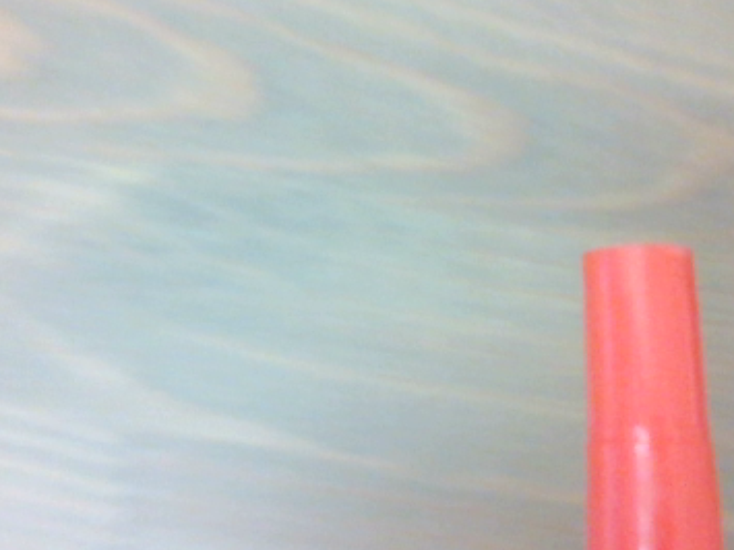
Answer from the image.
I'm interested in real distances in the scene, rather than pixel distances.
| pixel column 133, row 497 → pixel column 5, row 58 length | 7.2 centimetres |
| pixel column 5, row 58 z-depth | 19.4 centimetres |
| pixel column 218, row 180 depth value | 19.4 centimetres |
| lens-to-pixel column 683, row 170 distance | 19.1 centimetres |
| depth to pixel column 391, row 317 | 19.5 centimetres |
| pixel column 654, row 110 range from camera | 19.0 centimetres |
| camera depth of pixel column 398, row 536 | 19.8 centimetres |
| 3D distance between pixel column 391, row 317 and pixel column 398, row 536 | 3.5 centimetres |
